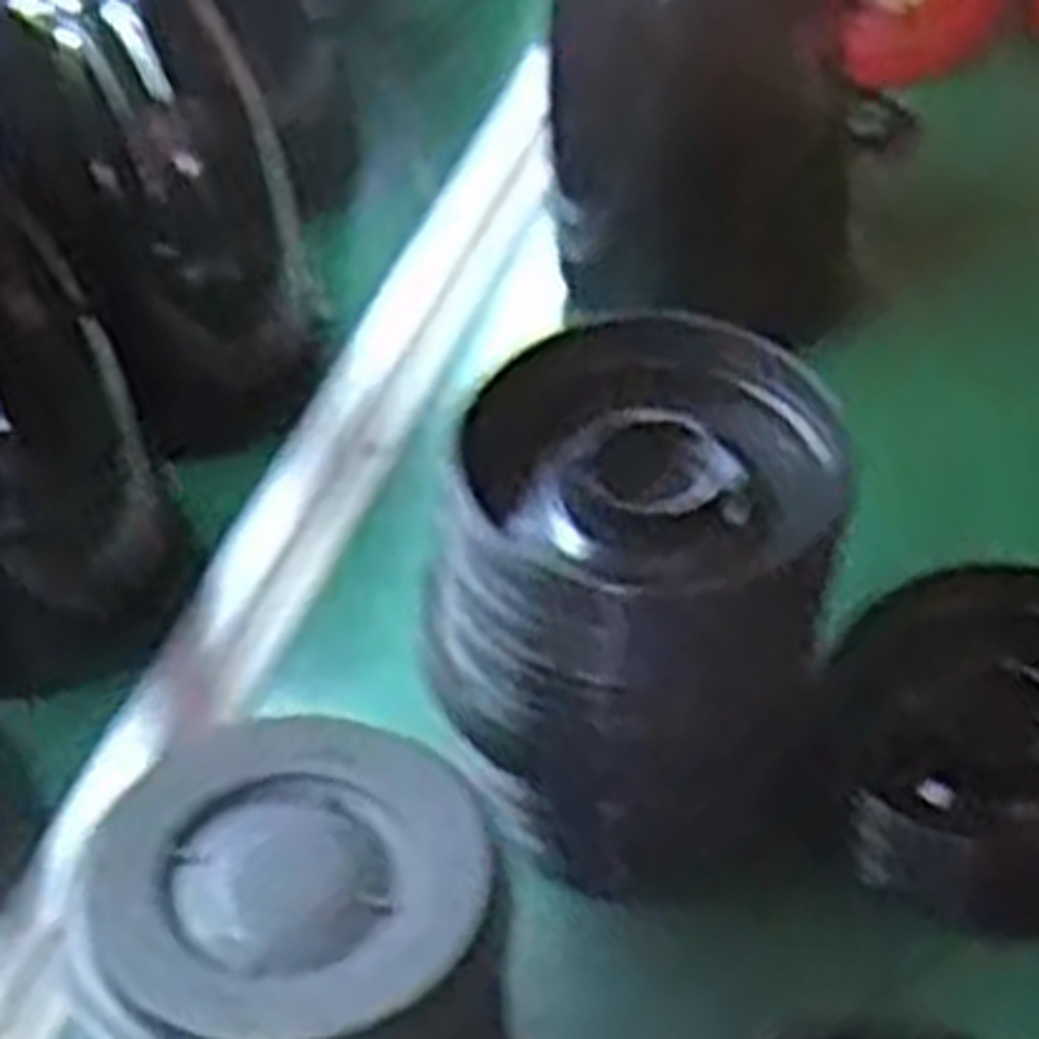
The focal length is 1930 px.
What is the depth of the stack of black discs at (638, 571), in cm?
64.9
